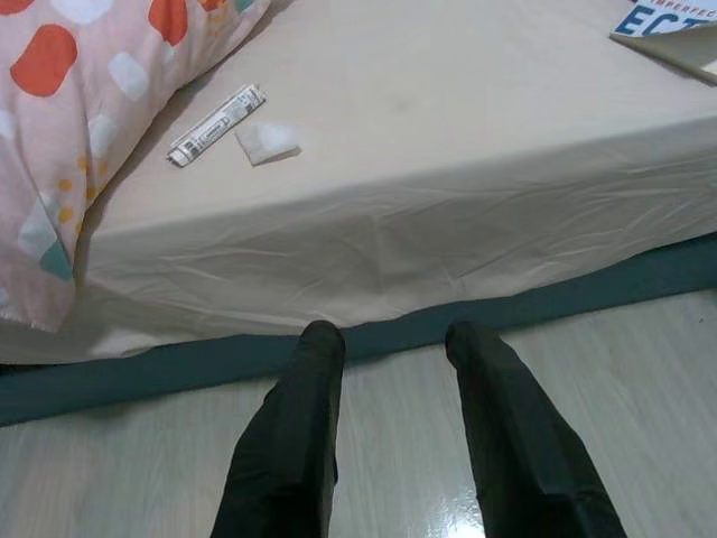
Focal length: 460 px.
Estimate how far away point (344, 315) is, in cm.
62.3
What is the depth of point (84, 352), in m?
0.62
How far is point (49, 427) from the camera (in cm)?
84.1
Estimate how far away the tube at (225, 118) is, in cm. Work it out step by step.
True size: about 14.2 cm
Edge pixels: (171, 162), (259, 91)
Apparent size = sqrt((259 - 171)^2 + (162 - 91)^2) = 113 px
Depth = focal length * true size / apparent size = 460 * 14.2 / 113 = 57.8 cm
